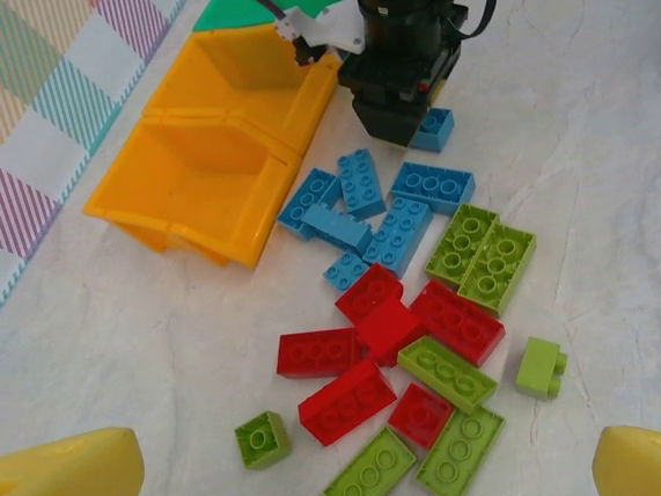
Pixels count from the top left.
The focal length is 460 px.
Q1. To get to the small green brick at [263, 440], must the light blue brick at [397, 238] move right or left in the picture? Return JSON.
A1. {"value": "left"}

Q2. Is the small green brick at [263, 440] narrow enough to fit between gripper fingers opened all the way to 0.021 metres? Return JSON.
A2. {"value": false}

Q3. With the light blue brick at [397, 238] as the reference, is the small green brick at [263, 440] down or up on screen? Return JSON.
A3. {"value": "down"}

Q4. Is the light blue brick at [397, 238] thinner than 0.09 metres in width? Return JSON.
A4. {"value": true}

